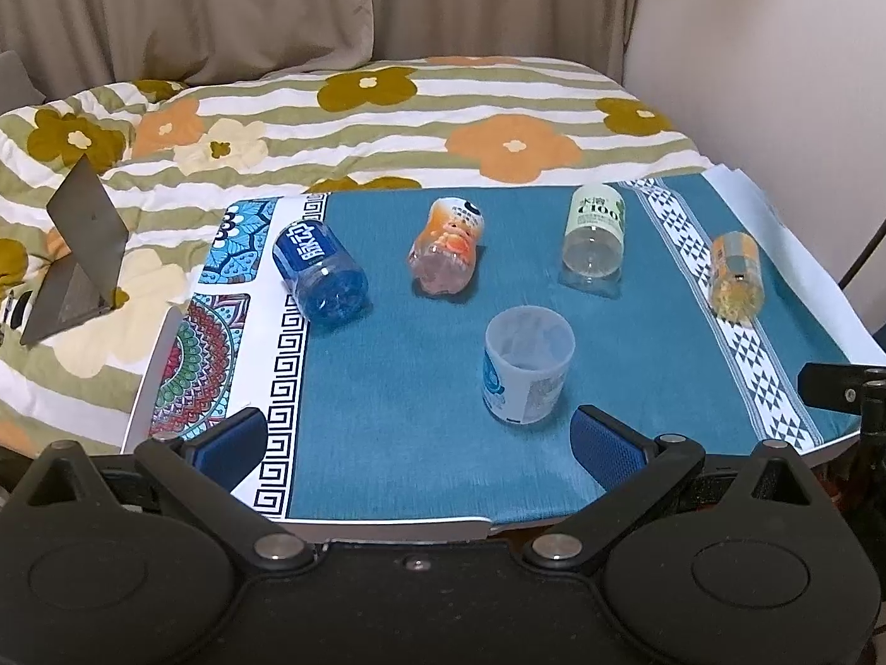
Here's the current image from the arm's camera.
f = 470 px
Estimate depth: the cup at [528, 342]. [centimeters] around 34.4 cm
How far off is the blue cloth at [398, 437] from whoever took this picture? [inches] around 14.1 in
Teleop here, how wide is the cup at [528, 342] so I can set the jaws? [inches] around 2.3 in
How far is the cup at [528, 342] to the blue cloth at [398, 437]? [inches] around 4.9 in
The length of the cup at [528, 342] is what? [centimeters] around 9.0 cm
